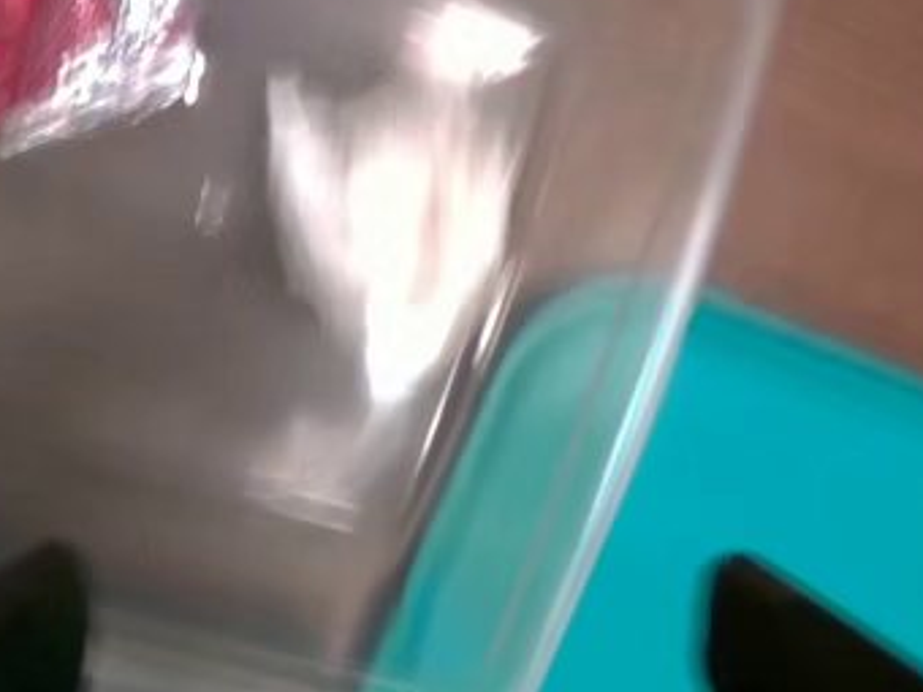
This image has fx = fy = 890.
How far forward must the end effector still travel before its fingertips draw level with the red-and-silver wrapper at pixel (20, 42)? Roughly 0.169 m ahead of the tips.
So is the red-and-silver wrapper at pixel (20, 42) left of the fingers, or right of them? Easy: left.
